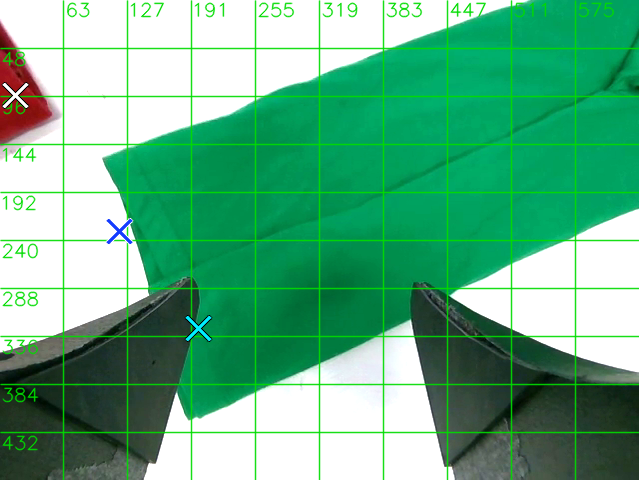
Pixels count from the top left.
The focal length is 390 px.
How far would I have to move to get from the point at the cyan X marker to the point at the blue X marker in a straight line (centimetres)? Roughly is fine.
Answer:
9 cm.
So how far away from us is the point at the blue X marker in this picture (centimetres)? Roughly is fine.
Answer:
27 cm.
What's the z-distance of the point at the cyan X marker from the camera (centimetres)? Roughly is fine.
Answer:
26 cm.
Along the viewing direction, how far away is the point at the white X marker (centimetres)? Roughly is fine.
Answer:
24 cm.
